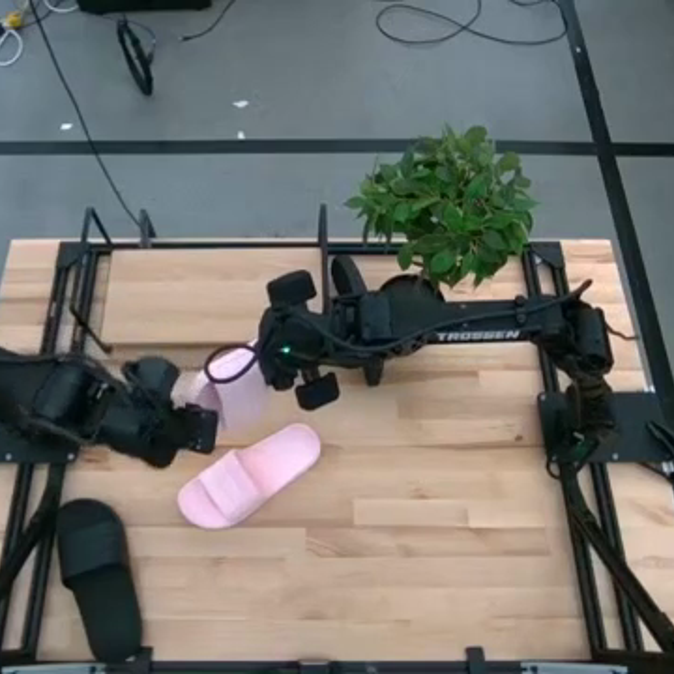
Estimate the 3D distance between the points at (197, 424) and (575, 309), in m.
0.483
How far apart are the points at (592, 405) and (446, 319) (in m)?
0.356
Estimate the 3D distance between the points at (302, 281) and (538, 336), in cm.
31.1
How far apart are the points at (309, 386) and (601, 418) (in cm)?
44.5
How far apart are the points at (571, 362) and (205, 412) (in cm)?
43.7
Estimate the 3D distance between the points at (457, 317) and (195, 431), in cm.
34.4
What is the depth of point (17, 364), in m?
0.645
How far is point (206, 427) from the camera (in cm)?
73.5
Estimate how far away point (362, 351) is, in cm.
66.9
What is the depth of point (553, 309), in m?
0.659
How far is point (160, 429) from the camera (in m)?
0.655
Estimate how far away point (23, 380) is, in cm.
63.7
